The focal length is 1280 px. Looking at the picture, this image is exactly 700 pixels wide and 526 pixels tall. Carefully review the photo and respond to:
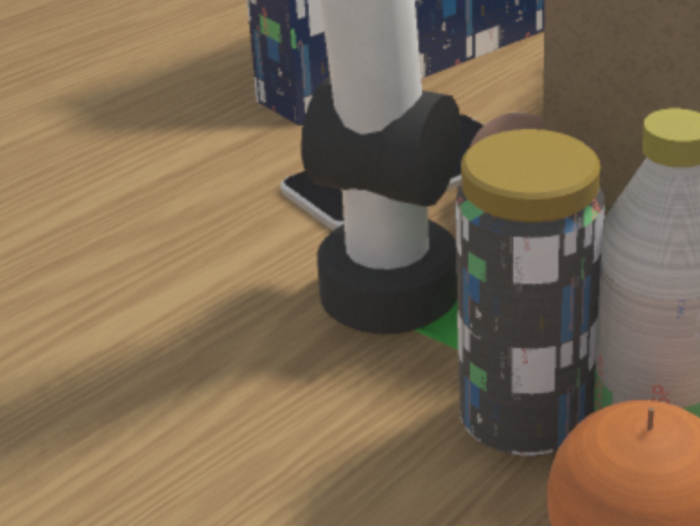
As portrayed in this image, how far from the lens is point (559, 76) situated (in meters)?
0.662

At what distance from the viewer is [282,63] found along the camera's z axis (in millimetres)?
923

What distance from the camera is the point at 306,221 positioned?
2.719 ft

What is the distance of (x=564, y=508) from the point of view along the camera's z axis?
1.749 ft

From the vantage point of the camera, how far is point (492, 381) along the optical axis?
60.5 cm

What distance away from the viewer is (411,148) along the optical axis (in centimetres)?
65.3
